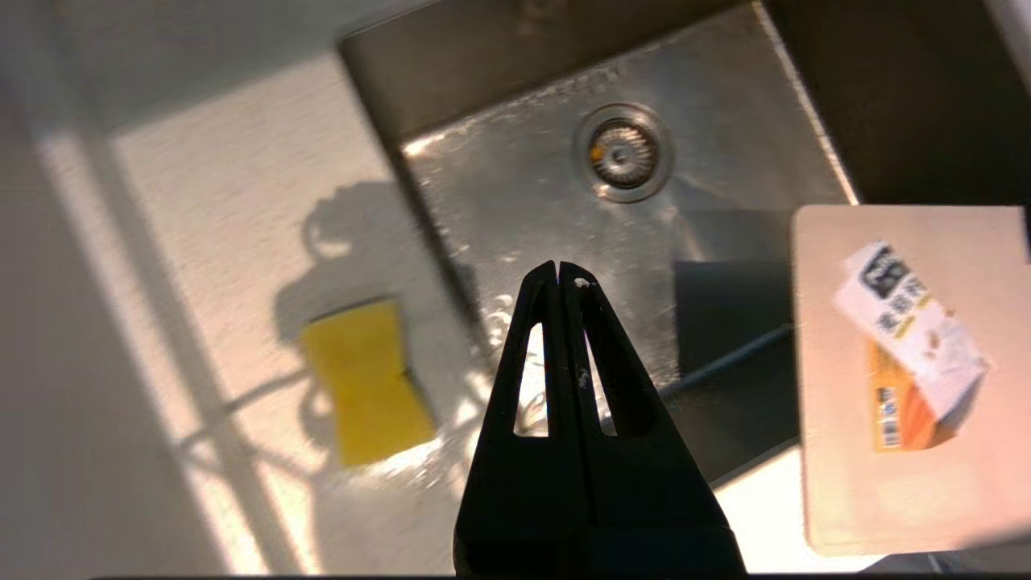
**is a 0.03 meters opening between the fingers too small for the yellow sponge?
Options: No | Yes**
Yes

**In image coordinates, must the yellow sponge move up or down to reach the pale beige cutting board at (910,483)?
Options: up | down**
down

**From the camera's view, compared with the pale beige cutting board at (910,483), is the yellow sponge right or left?
Options: left | right**
left

